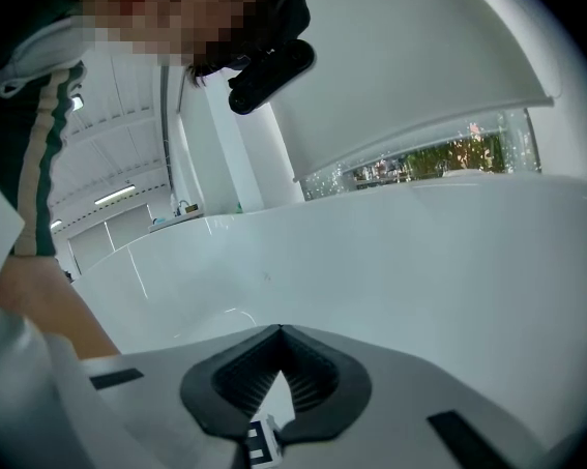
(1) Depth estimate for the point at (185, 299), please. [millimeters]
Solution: 647 millimeters.
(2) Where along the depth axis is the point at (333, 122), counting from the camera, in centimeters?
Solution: 39.9 centimeters.
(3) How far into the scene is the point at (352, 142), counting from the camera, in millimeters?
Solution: 386 millimeters.
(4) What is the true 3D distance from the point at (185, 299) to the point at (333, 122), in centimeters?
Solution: 95.9 centimeters.
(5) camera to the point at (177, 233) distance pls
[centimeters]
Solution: 70.8 centimeters.
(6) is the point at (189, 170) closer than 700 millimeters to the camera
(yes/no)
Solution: No.
